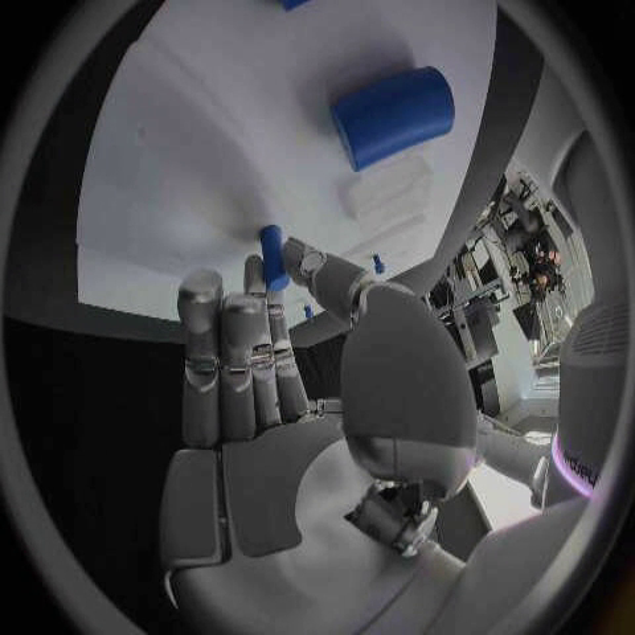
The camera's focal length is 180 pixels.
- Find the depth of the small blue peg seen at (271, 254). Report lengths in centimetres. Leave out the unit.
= 11.8
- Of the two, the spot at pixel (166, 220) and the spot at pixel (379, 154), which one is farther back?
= spot at pixel (166, 220)
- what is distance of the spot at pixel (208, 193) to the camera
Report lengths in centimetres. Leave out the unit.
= 9.5
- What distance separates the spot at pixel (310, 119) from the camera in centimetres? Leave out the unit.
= 7.6
